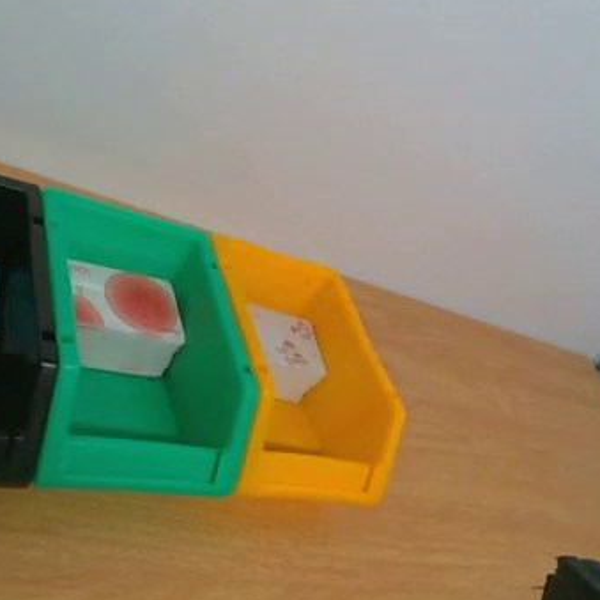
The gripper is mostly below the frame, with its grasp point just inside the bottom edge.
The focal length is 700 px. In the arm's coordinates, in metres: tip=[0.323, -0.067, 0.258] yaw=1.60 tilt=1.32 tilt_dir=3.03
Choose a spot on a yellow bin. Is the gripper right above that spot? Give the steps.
Yellow bin: pixel (317, 461)
Spot straight below the gripper: below the image
Gap right in the image ≈ 0.181 m
Gap up in the image ≈ 0.230 m
Image right, in the arm's axes = (cos(yaw), sin(yaw)) = (cos(1.60), sin(1.60)) = (-0.029, 1.000)
Image up, in the arm's axes = (-sin(yaw), cos(yaw)) = (-1.000, -0.029)
Move = gap right · image right + gap up · image up = 0.181 · (-0.029, 1.000) + 0.230 · (-1.000, -0.029) = (-0.235, 0.174) m
Goal = tip + move = (0.323, -0.067) + (-0.235, 0.174) = (0.088, 0.107) m
Length of the move = √((-0.235)² + 0.174²) = 0.292 m
Lined up (within 0.02 m)? 0.292 ≥ 0.02, so no
